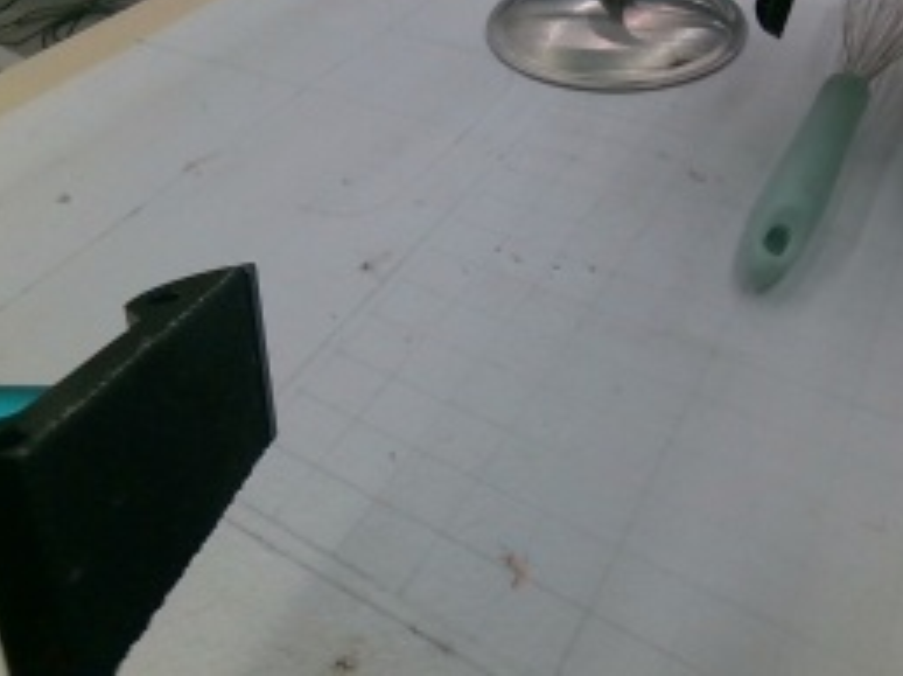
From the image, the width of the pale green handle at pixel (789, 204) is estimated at 2 cm.
